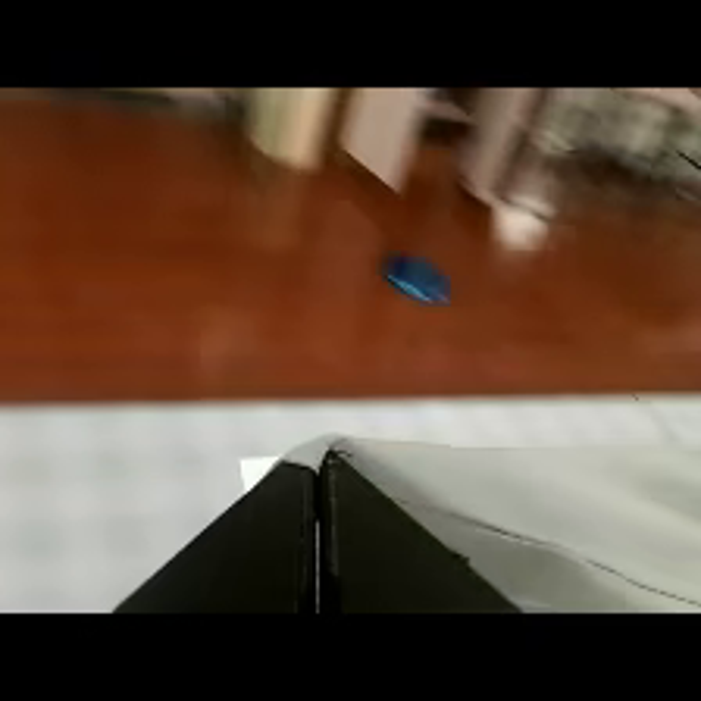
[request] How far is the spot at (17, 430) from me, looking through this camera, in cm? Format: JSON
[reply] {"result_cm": 76.8}
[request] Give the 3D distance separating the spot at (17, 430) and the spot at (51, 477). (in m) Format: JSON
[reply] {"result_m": 0.069}
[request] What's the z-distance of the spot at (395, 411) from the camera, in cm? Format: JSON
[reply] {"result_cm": 94.9}
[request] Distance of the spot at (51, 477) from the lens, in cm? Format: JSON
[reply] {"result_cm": 74.0}
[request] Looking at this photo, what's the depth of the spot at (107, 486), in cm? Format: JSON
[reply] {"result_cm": 75.0}
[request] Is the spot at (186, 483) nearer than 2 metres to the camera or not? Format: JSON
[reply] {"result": true}
